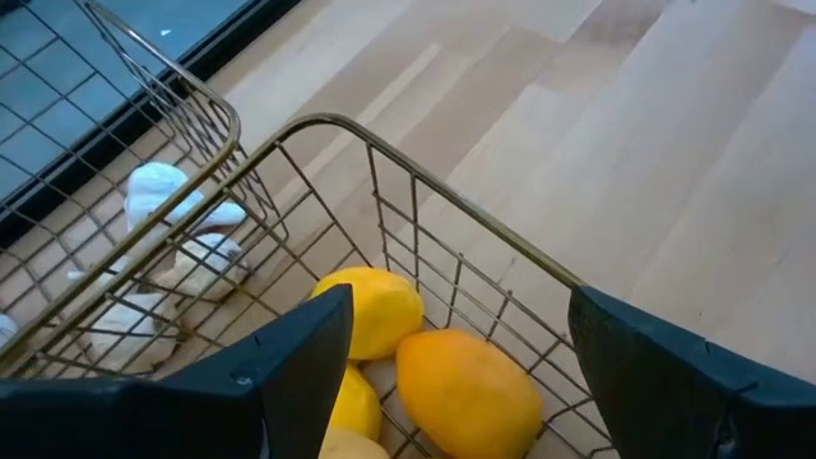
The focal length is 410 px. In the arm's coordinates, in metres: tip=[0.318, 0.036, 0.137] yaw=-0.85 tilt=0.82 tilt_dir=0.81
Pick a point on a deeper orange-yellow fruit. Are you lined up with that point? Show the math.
Deeper orange-yellow fruit: at (466, 390)
Spot straight below the gripper: (452, 366)
Gap right in the image ≈ 0.006 m
Gap up in the image ≈ -0.010 m
Image right, in the arm's axes = (cos(yaw), sin(yaw)) = (cos(-0.85), sin(-0.85)) = (0.660, -0.751)
Image up, in the arm's axes = (-sin(yaw), cos(yaw)) = (0.751, 0.660)
Move = gap right × image right + gap up × image up = 0.006 × (0.660, -0.751) + (-0.010) × (0.751, 0.660) = (-0.004, -0.011) m
Goal = tip + move = (0.318, 0.036) + (-0.004, -0.011) = (0.314, 0.025) m
Length of the move = √((-0.004)² + (-0.011)²) = 0.012 m
Lined up (within 0.02 m)? 0.012 < 0.02, so yes
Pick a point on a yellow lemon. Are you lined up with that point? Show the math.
Yellow lemon: at (371, 306)
Spot straight below the gripper: (452, 366)
Gap right in the image ≈ -0.040 m
Gap up in the image ≈ 0.030 m
Image right, in the arm's axes = (cos(yaw), sin(yaw)) = (cos(-0.85), sin(-0.85)) = (0.660, -0.751)
Image up, in the arm's axes = (-sin(yaw), cos(yaw)) = (0.751, 0.660)
Move = gap right × image right + gap up × image up = -0.040 × (0.660, -0.751) + 0.030 × (0.751, 0.660) = (-0.004, 0.050) m
Goal = tip + move = (0.318, 0.036) + (-0.004, 0.050) = (0.314, 0.086) m
Length of the move = √((-0.004)² + 0.050²) = 0.050 m
Lined up (within 0.02 m)? 0.050 ≥ 0.02, so no
